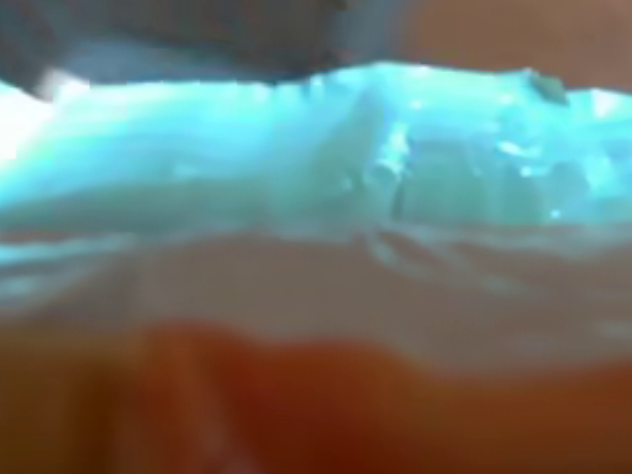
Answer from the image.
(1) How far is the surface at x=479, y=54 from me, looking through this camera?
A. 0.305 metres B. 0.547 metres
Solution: B
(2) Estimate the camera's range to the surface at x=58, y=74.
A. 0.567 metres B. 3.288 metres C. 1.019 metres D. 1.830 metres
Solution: A
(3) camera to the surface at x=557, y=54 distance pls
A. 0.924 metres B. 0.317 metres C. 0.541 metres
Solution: C
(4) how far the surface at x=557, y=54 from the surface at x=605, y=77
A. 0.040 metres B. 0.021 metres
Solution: A
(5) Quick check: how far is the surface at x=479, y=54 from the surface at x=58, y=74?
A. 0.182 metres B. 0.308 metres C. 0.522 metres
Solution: B
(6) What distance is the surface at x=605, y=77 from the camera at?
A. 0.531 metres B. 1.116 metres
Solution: A
